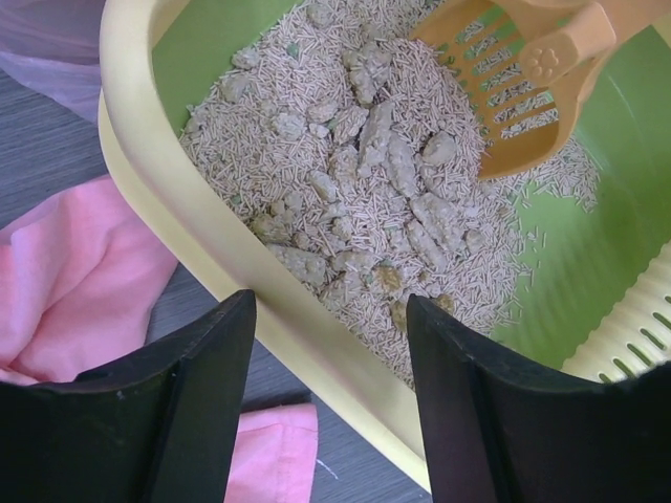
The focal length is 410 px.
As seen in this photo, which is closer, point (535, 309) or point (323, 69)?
point (323, 69)

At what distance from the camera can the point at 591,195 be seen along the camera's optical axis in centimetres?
31.2

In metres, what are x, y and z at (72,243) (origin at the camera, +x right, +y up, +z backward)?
(-0.156, 0.006, -0.241)

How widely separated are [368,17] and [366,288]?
179mm

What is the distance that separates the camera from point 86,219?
242 mm

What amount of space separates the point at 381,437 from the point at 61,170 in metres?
0.253

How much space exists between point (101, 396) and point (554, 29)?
0.199 metres

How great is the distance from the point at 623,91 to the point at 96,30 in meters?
0.316

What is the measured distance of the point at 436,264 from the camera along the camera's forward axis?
0.278m

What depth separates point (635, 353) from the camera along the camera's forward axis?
226 millimetres

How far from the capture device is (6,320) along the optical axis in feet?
0.733

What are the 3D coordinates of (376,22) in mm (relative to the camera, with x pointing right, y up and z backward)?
(27, 152, -269)

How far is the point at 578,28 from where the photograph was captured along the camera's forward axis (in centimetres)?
15.6

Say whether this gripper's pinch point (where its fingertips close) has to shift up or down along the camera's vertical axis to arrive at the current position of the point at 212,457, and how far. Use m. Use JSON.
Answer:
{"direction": "down", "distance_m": 0.027}

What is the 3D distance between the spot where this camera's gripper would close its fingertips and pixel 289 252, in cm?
11.1

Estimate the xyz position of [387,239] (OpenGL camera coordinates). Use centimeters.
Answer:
(3.4, 0.9, -27.1)

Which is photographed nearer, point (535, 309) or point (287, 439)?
point (287, 439)

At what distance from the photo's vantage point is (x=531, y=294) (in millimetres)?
305

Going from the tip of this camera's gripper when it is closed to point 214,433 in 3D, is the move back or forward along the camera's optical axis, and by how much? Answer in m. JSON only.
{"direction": "back", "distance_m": 0.060}

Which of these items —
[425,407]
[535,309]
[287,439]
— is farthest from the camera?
[535,309]

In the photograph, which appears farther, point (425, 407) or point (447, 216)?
point (447, 216)

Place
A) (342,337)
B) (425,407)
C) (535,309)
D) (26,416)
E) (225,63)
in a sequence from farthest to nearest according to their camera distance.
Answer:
(535,309)
(225,63)
(342,337)
(425,407)
(26,416)

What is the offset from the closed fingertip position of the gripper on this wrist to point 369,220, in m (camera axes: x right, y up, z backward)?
(0.024, 0.038, -0.117)

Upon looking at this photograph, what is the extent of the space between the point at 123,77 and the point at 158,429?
0.105 m

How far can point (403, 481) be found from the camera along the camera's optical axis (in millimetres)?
297

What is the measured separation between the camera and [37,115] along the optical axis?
0.259 metres

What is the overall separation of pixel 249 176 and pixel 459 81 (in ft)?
0.498
